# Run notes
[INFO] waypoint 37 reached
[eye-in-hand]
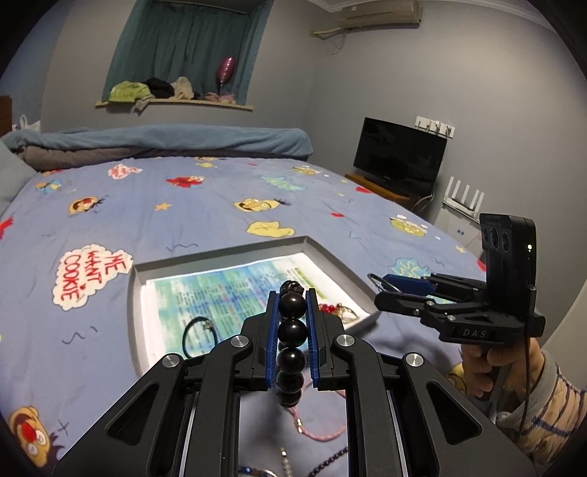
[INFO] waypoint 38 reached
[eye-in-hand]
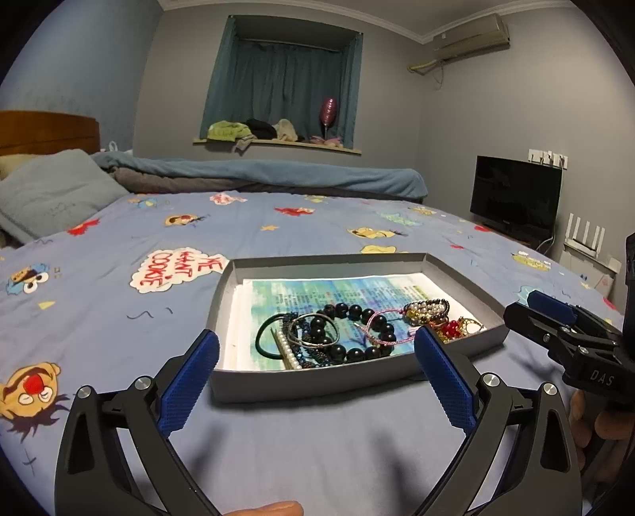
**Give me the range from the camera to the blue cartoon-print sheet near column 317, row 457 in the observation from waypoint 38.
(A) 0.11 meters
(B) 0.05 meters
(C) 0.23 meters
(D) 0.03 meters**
(A)

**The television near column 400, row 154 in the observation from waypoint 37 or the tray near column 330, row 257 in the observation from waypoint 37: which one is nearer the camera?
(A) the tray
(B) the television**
(A)

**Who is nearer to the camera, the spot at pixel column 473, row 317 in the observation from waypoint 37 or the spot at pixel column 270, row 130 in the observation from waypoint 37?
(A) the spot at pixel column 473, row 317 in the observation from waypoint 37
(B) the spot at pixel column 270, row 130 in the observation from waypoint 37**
(A)

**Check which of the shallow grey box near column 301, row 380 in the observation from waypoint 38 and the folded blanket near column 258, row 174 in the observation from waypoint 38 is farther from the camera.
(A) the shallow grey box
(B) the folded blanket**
(B)

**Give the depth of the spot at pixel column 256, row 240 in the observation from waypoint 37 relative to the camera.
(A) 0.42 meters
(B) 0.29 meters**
(A)

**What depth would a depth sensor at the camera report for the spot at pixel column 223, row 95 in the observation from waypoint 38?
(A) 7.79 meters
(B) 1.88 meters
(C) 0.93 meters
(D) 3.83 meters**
(B)

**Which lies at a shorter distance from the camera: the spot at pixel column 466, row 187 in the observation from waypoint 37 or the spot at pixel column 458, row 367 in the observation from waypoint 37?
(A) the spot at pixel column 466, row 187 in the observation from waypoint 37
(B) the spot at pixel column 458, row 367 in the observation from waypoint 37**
(B)

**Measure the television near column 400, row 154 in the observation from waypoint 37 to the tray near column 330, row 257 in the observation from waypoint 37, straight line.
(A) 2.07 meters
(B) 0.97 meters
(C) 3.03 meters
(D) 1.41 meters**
(D)

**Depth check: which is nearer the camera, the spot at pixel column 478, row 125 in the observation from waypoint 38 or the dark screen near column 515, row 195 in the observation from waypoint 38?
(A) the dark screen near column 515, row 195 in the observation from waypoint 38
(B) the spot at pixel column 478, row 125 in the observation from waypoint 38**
(A)

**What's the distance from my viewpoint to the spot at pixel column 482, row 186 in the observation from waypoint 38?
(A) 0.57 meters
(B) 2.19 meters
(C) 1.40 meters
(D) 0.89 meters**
(C)

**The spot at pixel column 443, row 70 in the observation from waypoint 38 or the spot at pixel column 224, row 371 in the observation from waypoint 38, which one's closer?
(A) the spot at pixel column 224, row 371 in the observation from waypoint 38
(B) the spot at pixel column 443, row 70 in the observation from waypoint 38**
(A)

